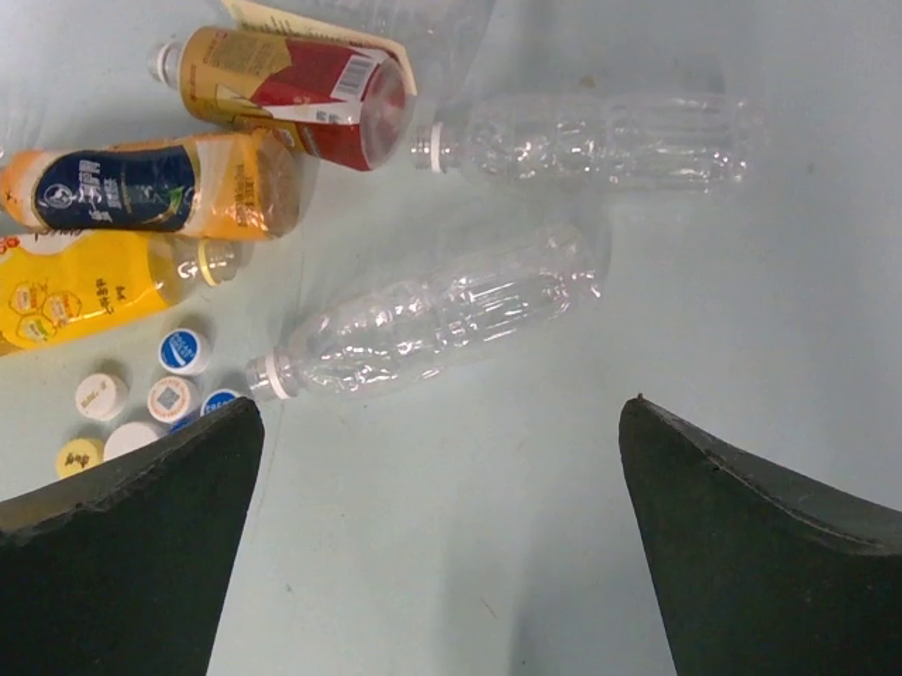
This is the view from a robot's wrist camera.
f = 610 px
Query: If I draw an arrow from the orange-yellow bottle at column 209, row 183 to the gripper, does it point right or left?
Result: right
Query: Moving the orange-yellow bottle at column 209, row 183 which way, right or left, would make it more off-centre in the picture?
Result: left
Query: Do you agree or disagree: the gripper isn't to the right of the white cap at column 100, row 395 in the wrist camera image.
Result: disagree
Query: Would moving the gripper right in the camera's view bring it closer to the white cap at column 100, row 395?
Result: no
